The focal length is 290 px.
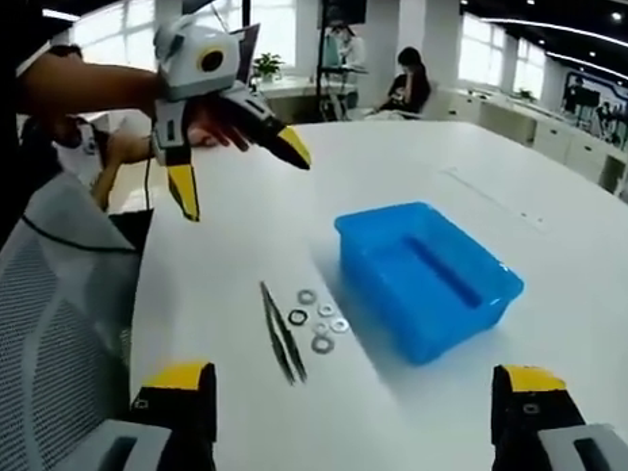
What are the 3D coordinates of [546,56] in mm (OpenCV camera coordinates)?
(4510, -3792, 3510)

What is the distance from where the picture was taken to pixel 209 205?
17.64 inches

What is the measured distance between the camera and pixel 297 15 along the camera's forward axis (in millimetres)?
3119

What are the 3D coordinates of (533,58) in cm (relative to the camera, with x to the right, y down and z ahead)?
(423.3, -368.8, 366.6)

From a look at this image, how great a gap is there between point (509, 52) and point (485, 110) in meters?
3.36

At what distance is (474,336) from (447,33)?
4800 millimetres

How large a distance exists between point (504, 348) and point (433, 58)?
458.0 centimetres

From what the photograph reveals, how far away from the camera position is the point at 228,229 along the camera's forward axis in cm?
38.5

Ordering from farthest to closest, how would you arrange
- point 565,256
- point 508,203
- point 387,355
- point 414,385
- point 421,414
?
point 508,203 > point 565,256 > point 387,355 > point 414,385 > point 421,414

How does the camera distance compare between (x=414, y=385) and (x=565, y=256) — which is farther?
(x=565, y=256)

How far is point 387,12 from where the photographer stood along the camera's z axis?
11.327 feet

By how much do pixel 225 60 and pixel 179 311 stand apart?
24.6 centimetres

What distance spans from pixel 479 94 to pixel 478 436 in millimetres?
3691

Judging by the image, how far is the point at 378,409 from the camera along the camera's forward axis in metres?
0.18

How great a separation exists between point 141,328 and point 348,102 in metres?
2.54

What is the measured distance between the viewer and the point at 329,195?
461mm

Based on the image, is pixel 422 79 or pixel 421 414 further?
pixel 422 79

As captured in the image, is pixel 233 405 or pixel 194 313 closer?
pixel 233 405

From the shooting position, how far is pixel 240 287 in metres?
0.29

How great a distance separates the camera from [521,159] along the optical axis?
68.9 cm

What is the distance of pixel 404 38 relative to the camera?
3.46 meters

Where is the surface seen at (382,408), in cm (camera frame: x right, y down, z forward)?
(4.6, 12.8, 17.9)

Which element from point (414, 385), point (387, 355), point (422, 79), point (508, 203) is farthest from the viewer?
point (422, 79)
